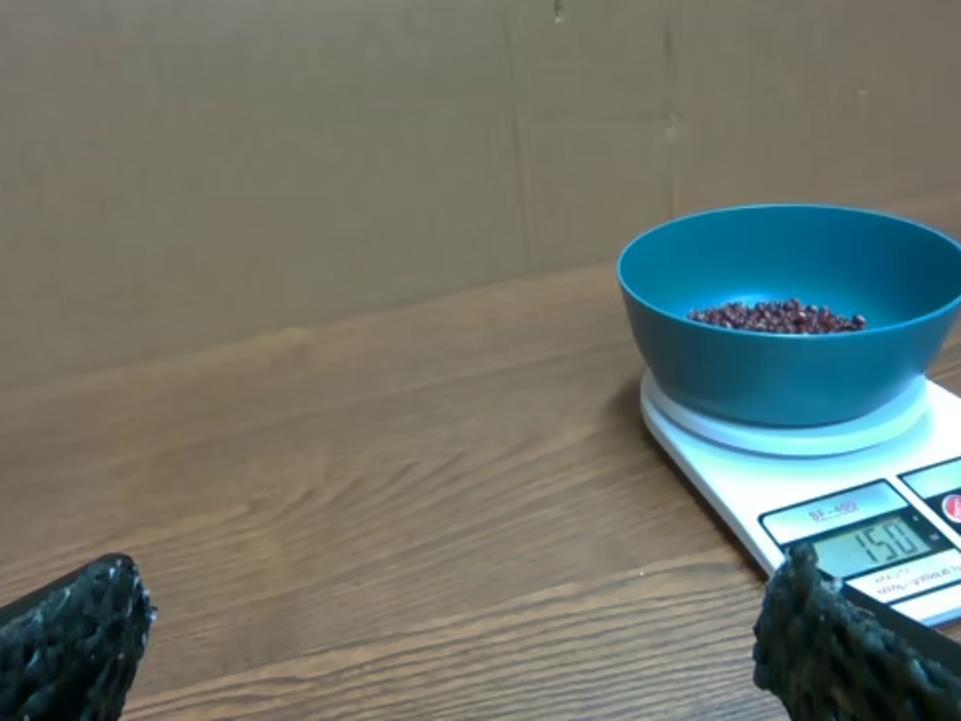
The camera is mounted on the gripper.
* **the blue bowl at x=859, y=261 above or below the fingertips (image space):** above
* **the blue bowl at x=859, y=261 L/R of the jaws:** right
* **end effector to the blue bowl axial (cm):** 29.5
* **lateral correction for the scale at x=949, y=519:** right
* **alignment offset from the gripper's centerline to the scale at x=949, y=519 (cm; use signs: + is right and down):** +21.2, +11.2
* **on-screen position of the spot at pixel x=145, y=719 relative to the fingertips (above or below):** below
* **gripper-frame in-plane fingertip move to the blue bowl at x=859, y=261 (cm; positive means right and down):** +23.1, +4.1
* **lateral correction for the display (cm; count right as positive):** +18.1
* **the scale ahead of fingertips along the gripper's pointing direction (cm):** 15.2
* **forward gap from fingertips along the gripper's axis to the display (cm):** 14.5
